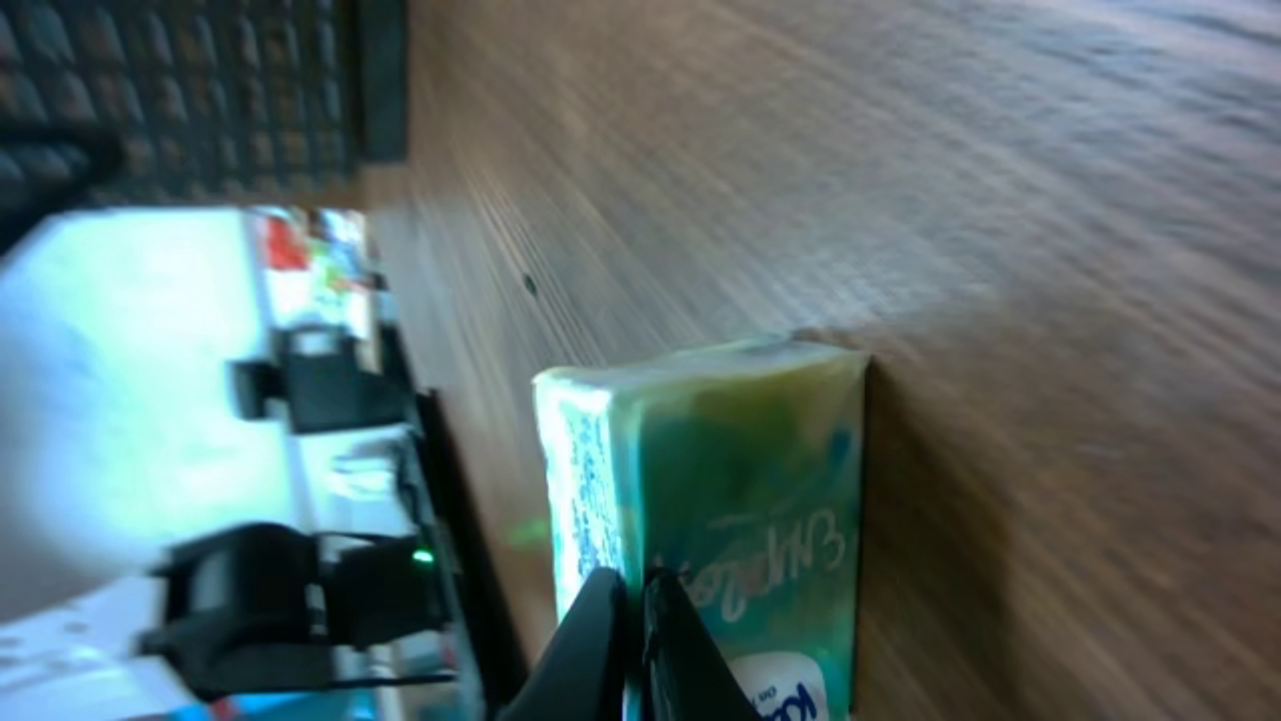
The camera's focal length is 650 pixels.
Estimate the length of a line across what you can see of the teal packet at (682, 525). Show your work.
Physical size ≈ 5.2 cm
Endpoints: (551, 519), (857, 533)
Size in pixels = sqrt((857 - 551)^2 + (533 - 519)^2) = 306 px
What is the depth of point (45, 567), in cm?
261.1
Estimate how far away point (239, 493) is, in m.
2.750
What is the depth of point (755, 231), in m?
0.131
